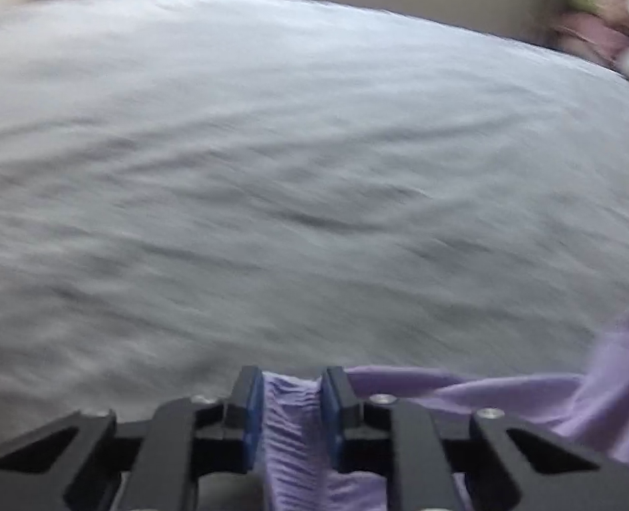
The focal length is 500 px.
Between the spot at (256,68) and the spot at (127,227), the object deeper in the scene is the spot at (256,68).
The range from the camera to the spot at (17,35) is 713 mm.
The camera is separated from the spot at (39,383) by 172 mm.
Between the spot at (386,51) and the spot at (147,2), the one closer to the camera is the spot at (386,51).
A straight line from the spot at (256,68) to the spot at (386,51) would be 296 mm long.
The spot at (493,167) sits 413 mm from the camera.
